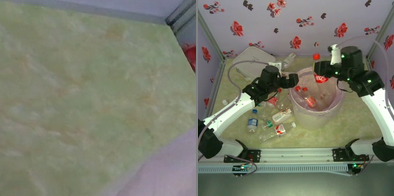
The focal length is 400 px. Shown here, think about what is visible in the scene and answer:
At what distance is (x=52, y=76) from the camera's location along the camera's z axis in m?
0.54

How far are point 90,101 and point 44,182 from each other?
156mm

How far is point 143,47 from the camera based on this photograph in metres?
0.71

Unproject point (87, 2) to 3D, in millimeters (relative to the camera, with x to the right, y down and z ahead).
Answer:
(-21, -161, 704)

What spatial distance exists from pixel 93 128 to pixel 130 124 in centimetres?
7.1

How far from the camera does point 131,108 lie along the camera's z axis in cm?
59.6

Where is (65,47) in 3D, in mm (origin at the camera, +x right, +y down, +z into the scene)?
(-49, -73, 587)

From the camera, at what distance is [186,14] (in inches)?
32.61

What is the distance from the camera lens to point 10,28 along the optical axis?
541mm

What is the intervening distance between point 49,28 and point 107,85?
0.388 ft

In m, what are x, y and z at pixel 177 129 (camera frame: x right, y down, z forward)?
(0.119, 0.050, 0.633)

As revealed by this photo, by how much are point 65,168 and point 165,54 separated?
0.35 metres

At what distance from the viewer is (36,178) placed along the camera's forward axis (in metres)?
0.43

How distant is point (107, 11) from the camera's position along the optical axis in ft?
2.38

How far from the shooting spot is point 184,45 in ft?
2.83

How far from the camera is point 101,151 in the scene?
511 mm
